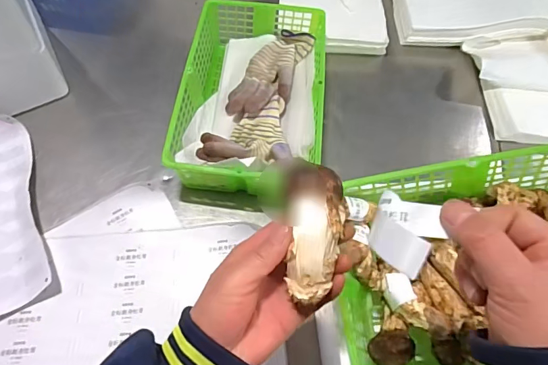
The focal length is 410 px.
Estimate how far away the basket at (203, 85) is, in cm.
68.8
